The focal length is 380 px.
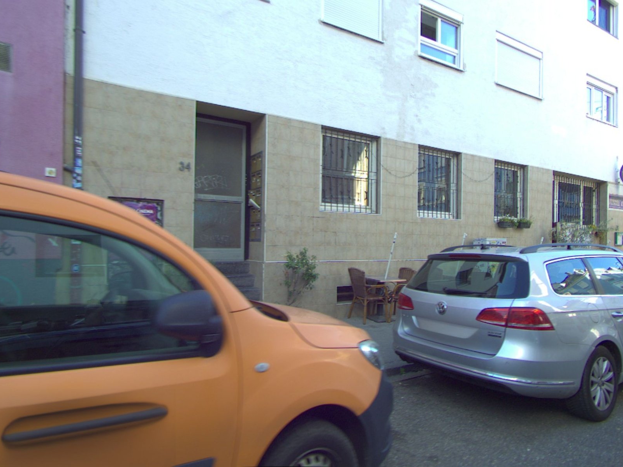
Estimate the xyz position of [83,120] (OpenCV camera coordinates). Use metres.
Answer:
(-2.91, -1.38, 4.76)

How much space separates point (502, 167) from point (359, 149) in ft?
17.3

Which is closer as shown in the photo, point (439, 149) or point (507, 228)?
point (439, 149)

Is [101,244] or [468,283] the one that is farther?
[468,283]

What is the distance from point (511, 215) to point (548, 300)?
7.04 meters

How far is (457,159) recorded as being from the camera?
29.3ft

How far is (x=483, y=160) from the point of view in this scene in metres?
9.36

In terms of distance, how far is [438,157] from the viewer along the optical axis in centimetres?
906

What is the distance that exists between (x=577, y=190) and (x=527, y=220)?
157 inches

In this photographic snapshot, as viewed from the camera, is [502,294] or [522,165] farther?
[522,165]

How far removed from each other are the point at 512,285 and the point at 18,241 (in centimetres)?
343

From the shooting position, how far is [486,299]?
3.34 m

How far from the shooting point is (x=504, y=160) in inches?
396

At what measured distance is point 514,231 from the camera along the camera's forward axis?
32.9ft

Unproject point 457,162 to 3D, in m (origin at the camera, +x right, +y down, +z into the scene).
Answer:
(3.33, -1.58, 8.98)

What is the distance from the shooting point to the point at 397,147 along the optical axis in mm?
7785

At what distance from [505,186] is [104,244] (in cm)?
1100

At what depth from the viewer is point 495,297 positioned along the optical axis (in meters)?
3.31

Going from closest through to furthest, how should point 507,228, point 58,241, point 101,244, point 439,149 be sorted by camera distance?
point 58,241
point 101,244
point 439,149
point 507,228

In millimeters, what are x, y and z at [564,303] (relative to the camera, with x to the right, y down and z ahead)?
(2161, 580, 3400)

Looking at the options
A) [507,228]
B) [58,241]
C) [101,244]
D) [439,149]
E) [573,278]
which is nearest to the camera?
[58,241]

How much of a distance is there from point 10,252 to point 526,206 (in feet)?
37.0

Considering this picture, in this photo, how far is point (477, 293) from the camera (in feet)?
11.2
